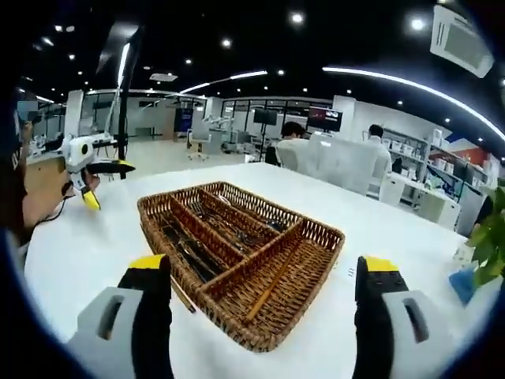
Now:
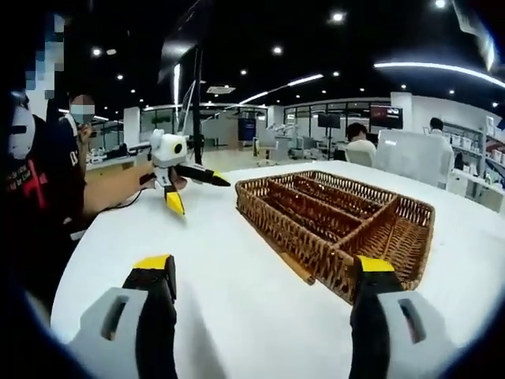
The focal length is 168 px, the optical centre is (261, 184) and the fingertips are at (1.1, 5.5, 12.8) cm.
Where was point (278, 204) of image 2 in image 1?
[178, 221]
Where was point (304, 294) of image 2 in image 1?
[186, 320]
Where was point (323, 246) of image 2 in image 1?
[191, 286]
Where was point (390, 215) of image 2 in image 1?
[293, 238]
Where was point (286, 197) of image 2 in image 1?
[183, 216]
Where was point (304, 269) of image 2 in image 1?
[188, 297]
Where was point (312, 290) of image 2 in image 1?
[193, 318]
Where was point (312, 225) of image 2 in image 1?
[202, 249]
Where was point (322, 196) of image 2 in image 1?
[223, 213]
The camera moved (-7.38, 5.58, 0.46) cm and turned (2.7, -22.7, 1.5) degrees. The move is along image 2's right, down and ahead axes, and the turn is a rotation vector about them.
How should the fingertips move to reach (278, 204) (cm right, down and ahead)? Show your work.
Same point in image 1: (178, 221)
Lens distortion: too large to triangulate
Depth ≈ 35.5 cm
Right of the camera = (x - centre x) · depth / focal length = (278 - 261) · 35.5 / 168 = 3.6 cm
Down from the camera = (y - centre y) · depth / focal length = (204 - 184) · 35.5 / 168 = 4.2 cm
From the fingertips = (right, down, depth) - fingertips = (3.6, 4.2, 35.5) - (1.1, 5.5, 12.8) = (2.5, -1.3, 22.7) cm
Between the fingers? no
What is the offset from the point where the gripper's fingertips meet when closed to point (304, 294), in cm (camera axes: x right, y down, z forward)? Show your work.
Same point in image 1: (186, 320)
Lens distortion: too large to triangulate
Depth ≈ 15.0 cm
Right of the camera ≈ 4.7 cm
Down from the camera ≈ 12.1 cm
From the fingertips = (right, down, depth) - fingertips = (4.7, 12.1, 15.0) - (1.1, 5.5, 12.8) = (3.6, 6.6, 2.2) cm
Between the fingers? no
